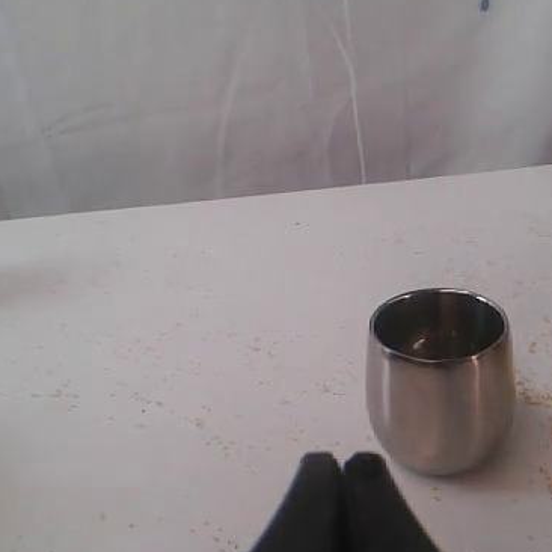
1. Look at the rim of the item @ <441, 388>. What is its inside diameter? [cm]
6.0 cm
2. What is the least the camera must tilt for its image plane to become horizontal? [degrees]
63 deg
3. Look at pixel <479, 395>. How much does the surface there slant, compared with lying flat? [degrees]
85 deg
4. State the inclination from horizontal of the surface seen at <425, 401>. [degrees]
89 deg
